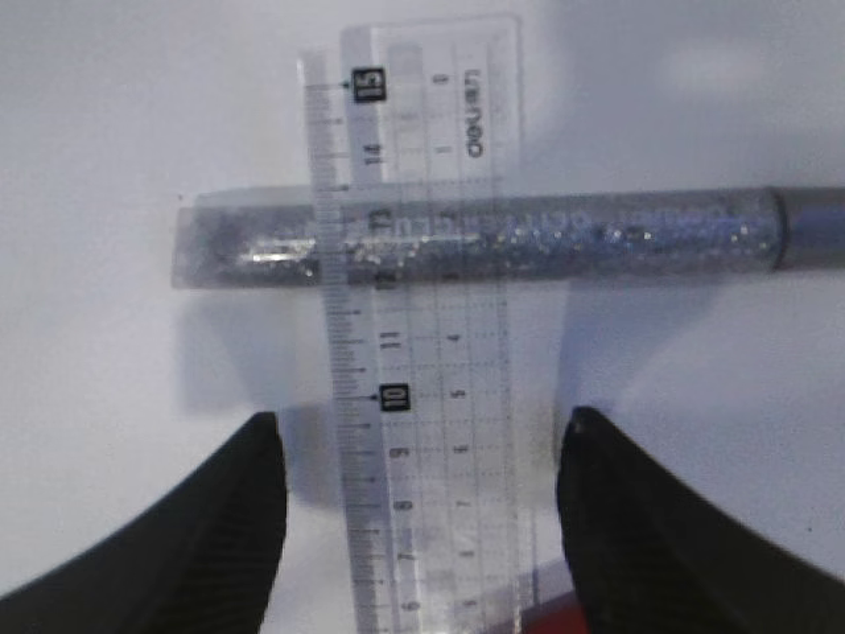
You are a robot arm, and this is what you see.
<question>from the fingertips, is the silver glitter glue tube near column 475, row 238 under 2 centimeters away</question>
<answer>No</answer>
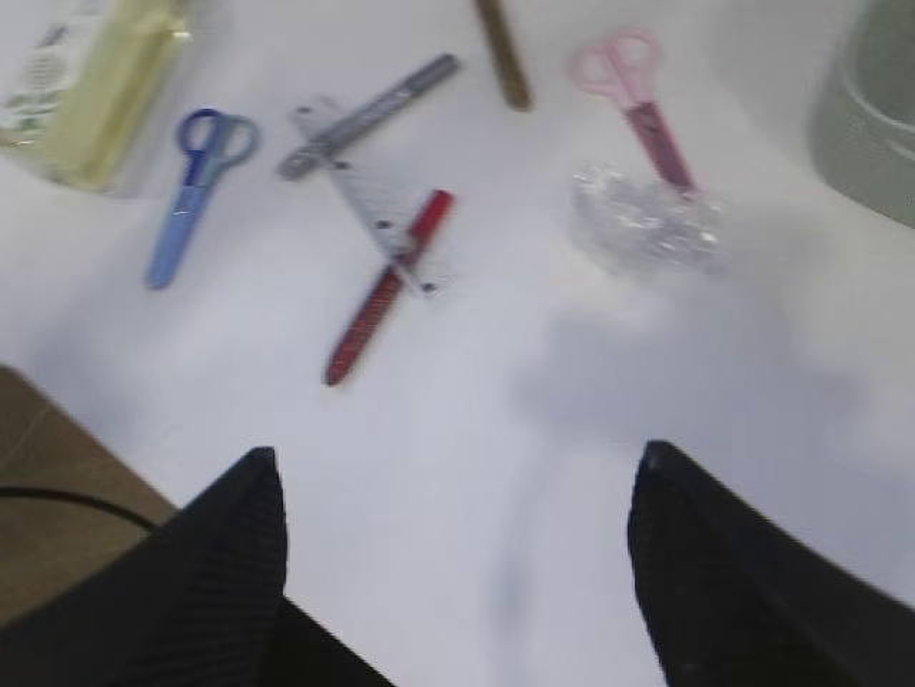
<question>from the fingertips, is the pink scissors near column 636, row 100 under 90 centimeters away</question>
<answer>Yes</answer>
